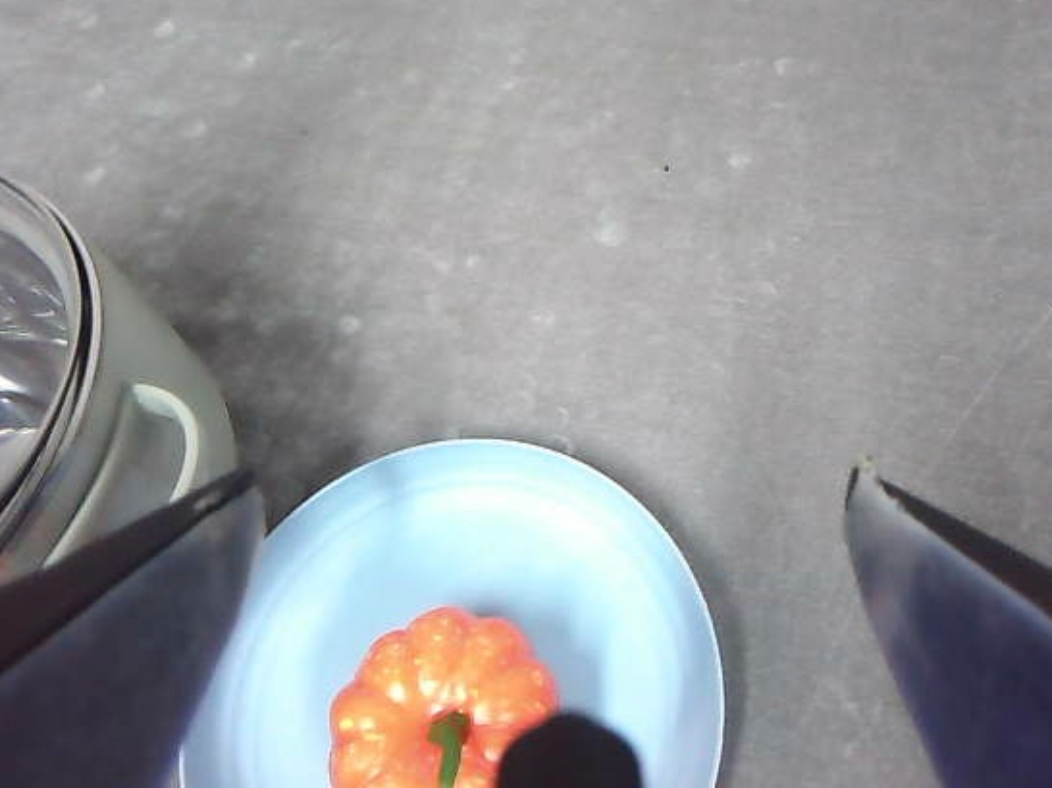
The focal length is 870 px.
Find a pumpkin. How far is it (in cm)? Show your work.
Position in the image: (438, 696)
Edge pixels: (338, 697), (557, 697)
Span in the image = 557 - 338 = 219 px
Physical span ~ 7.3 cm
Depth = focal length * physical span / span in the image = 870 * 7.3 / 219 = 29.0 cm
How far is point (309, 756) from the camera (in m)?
0.33
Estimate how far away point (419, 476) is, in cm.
37.5
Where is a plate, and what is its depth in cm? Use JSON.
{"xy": [499, 557], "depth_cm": 36.7}
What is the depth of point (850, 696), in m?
0.33
